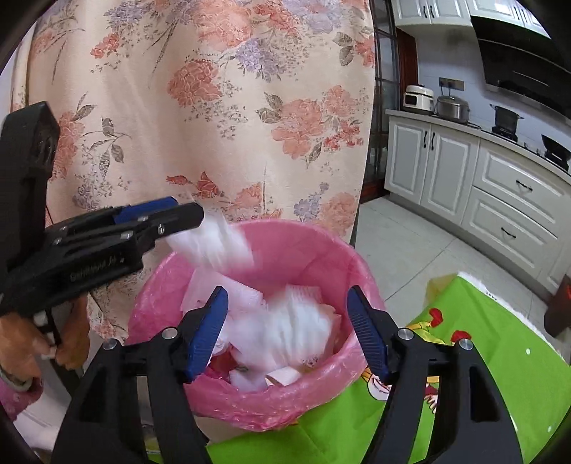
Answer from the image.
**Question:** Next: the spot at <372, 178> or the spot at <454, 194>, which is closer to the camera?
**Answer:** The spot at <454, 194>.

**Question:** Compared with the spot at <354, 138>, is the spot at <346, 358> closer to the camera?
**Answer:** Yes.

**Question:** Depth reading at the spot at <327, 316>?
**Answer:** About 10.1 inches.

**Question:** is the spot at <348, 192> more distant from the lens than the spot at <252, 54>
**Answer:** Yes.

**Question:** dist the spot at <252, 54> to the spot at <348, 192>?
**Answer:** About 13.6 inches.

